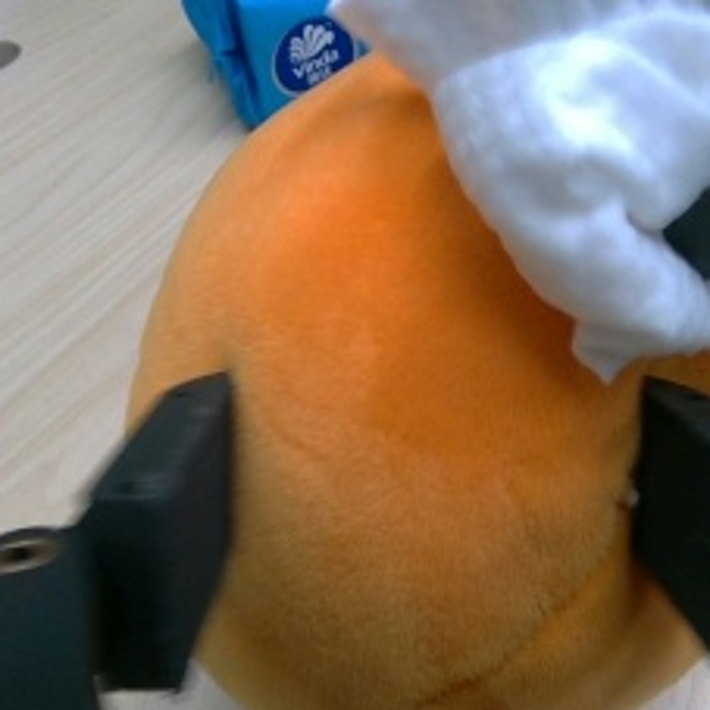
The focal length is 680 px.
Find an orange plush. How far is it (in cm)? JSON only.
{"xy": [445, 617], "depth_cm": 7.7}
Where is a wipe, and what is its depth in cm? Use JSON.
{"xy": [592, 92], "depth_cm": 6.7}
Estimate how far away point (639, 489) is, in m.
0.09
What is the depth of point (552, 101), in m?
0.07
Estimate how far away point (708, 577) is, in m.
0.07
